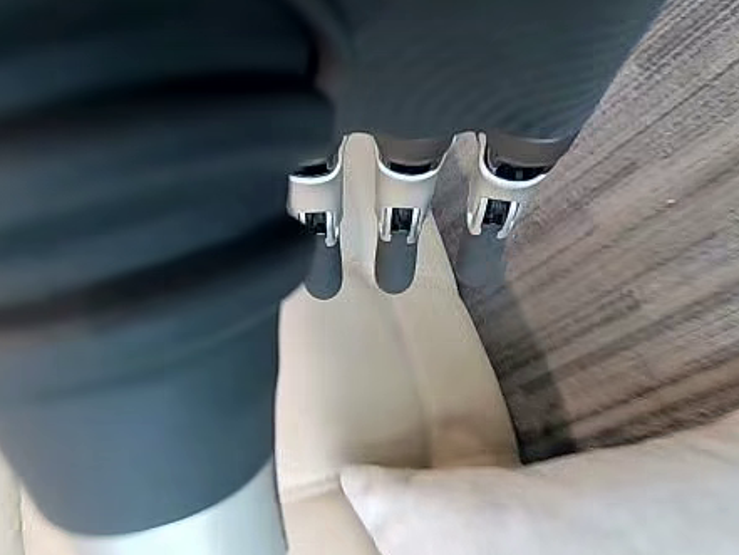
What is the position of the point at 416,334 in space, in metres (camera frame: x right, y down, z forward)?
(0.045, 0.055, 0.476)

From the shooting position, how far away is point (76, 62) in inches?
1.70

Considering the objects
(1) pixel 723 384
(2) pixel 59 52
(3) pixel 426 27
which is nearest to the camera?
(2) pixel 59 52

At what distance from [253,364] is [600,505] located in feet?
0.927

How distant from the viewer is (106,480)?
0.055 metres

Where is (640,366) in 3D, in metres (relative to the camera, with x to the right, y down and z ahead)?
(0.245, 0.081, 0.453)

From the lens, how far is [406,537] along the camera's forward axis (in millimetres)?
312

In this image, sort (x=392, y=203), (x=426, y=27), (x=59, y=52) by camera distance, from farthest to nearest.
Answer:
(x=392, y=203), (x=426, y=27), (x=59, y=52)

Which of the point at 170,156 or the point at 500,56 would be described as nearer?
the point at 170,156

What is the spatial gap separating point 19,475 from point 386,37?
69mm

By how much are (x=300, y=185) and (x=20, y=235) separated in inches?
4.06

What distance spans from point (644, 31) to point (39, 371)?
0.090 m

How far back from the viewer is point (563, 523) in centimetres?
27.3

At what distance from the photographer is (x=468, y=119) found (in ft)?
0.276

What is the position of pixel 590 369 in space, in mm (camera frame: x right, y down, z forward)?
(214, 90, 484)

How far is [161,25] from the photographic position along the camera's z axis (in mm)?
46

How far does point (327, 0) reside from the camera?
56mm

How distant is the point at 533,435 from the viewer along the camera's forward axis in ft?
1.696

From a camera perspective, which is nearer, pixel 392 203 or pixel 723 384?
pixel 392 203

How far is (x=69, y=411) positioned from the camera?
0.052m

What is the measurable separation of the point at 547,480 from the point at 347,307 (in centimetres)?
20.9

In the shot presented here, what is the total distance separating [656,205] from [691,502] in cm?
28.1

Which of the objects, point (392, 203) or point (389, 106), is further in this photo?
point (392, 203)
